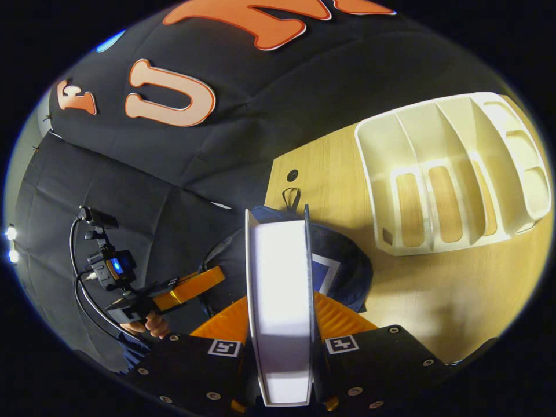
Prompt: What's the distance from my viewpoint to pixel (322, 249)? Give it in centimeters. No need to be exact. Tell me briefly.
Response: 42 cm from the camera.

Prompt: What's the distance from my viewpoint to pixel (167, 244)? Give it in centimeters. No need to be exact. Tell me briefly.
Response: 79 cm from the camera.

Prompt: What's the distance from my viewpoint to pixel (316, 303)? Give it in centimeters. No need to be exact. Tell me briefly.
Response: 11 cm from the camera.

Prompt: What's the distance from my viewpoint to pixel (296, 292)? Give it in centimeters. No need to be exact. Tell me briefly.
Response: 10 cm from the camera.

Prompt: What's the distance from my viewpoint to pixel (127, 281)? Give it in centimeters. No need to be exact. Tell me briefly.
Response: 19 cm from the camera.

